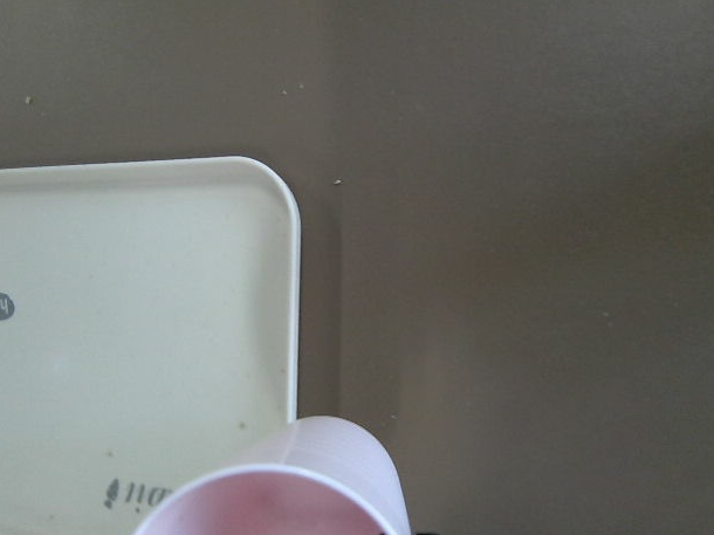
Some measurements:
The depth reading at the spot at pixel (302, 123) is 0.262 meters.
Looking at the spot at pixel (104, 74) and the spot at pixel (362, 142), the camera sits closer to the spot at pixel (362, 142).
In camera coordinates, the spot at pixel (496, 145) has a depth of 0.231 meters.
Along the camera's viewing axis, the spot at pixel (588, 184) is 0.218 meters out.
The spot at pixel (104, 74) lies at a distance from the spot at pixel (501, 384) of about 0.268 meters.
